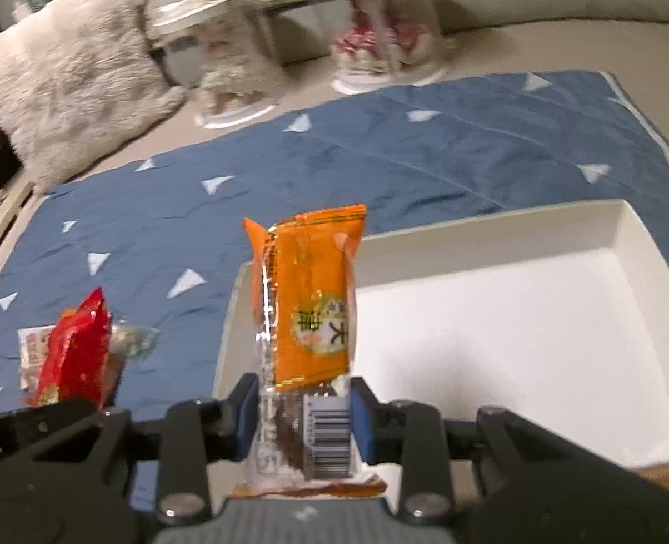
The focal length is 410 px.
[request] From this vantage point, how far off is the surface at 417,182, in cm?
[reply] It's about 41.3 cm away.
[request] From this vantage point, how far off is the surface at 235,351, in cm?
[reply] It's about 29.8 cm away.
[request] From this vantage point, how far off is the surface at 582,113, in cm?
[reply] It's about 41.6 cm away.
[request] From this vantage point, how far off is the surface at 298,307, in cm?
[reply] It's about 13.1 cm away.
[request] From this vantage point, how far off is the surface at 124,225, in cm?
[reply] It's about 52.1 cm away.
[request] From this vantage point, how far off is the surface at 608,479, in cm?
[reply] It's about 5.4 cm away.
